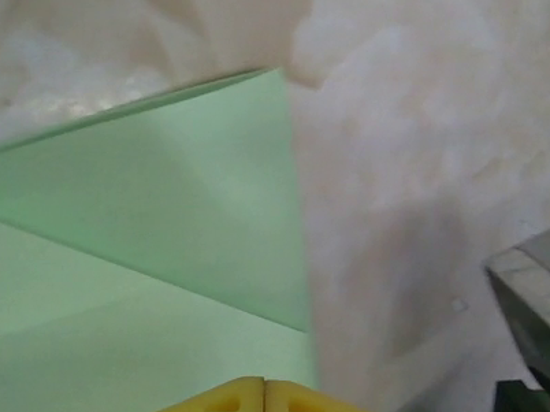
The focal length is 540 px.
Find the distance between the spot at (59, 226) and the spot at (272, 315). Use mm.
~55 mm
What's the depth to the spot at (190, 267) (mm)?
~102 mm
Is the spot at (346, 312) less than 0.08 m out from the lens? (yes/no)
No
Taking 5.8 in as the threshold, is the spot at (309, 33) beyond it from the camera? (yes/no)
No
